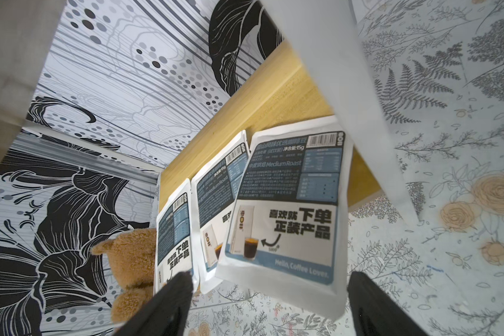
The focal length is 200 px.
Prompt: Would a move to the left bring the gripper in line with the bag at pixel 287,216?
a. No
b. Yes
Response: a.

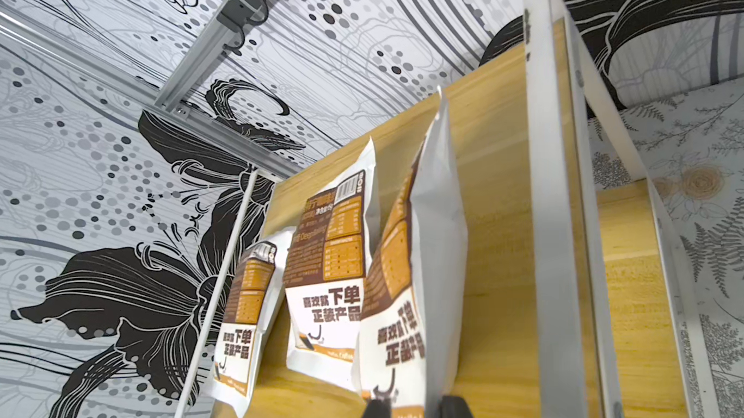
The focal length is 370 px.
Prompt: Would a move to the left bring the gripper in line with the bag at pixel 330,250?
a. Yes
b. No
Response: a.

